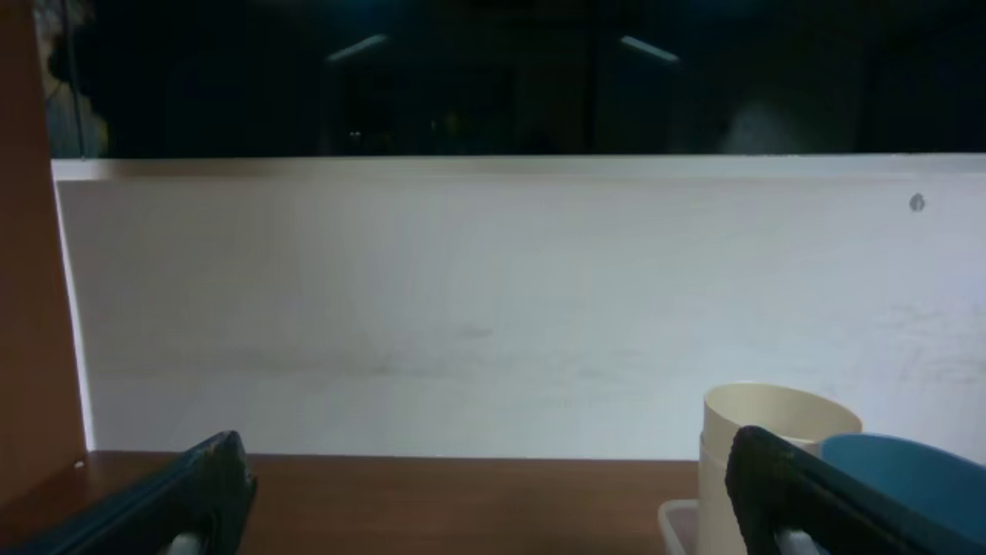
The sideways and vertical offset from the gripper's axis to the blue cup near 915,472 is 23 centimeters to the right and 14 centimeters down.
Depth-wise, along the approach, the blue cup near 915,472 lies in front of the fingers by 12 centimeters.
